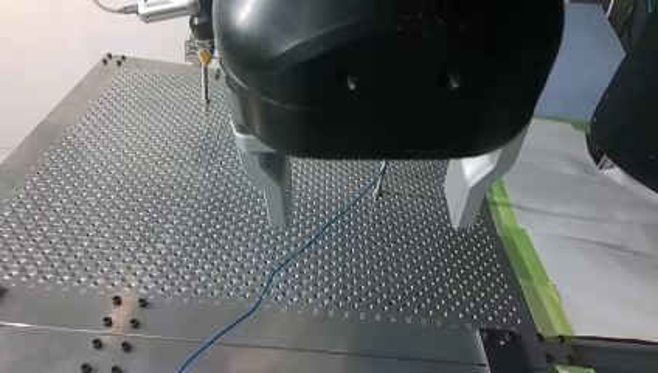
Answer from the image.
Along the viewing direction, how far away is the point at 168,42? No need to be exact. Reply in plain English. Measured from the camera, the point at 168,42 is 1.51 metres away.
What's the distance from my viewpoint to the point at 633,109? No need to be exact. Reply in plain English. The estimated depth of the point at 633,109 from the camera is 0.97 metres.
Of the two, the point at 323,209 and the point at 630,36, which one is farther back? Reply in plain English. For the point at 323,209 versus the point at 630,36, the deeper object is the point at 630,36.
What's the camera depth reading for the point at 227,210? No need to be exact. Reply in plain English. The range from the camera to the point at 227,210 is 0.72 metres.
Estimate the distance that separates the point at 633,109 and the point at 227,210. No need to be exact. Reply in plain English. The point at 633,109 and the point at 227,210 are 0.84 metres apart.
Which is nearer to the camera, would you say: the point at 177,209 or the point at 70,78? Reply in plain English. Out of the point at 177,209 and the point at 70,78, closest to the camera is the point at 177,209.
